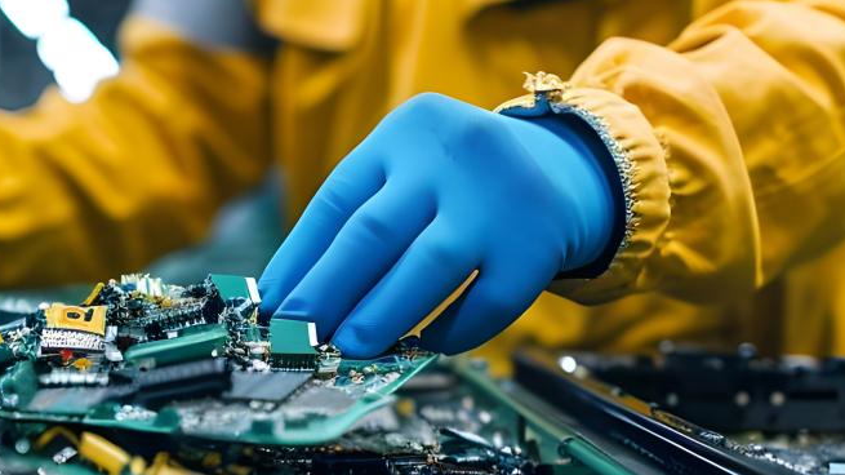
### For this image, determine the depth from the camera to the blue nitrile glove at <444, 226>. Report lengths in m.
It's about 0.553 m away.

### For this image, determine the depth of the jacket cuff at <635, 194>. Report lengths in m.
It's about 0.547 m away.

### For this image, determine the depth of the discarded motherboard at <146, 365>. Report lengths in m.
It's about 0.490 m away.

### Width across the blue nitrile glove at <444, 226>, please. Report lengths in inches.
4.3 in or so.

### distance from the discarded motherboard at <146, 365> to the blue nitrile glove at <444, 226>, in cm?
15.0 cm

